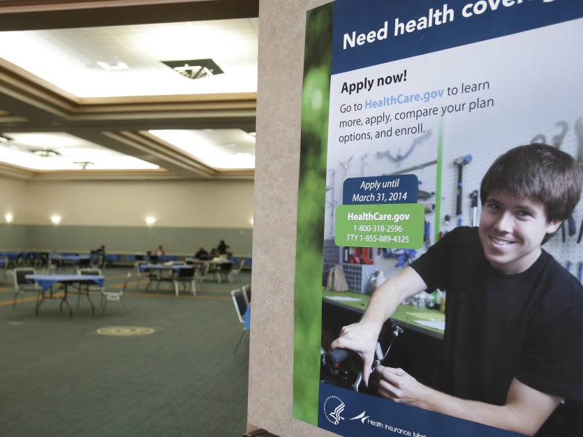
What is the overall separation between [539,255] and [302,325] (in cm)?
96

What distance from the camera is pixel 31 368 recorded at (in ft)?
17.7

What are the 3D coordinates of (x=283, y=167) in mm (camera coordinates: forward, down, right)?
(2168, -218, -36)

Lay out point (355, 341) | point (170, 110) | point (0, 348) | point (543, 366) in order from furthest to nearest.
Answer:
point (170, 110) → point (0, 348) → point (355, 341) → point (543, 366)

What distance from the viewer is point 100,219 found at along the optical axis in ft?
75.1

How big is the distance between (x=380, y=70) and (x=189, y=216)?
20940 millimetres

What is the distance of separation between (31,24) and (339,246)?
5.47 m

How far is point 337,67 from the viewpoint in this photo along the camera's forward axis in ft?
6.62

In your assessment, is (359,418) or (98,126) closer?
(359,418)

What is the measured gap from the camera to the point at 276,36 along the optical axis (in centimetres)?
223

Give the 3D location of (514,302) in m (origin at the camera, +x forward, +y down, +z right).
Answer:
(1.60, 0.27, 0.70)

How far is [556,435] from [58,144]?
679 inches

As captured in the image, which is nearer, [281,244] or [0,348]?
[281,244]

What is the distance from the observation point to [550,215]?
151cm

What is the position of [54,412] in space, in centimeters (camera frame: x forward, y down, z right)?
(413, 161, -196)

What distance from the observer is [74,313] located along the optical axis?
9234 mm

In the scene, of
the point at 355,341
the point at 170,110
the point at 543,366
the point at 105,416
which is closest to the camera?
the point at 543,366

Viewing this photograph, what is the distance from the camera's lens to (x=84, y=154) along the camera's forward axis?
18.1 metres

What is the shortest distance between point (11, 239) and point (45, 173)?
10.9 feet

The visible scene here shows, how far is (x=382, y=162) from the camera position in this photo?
1883 mm

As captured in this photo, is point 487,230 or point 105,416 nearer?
point 487,230

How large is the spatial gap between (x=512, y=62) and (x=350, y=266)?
2.93 ft

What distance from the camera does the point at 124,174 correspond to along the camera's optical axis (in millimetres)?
21217
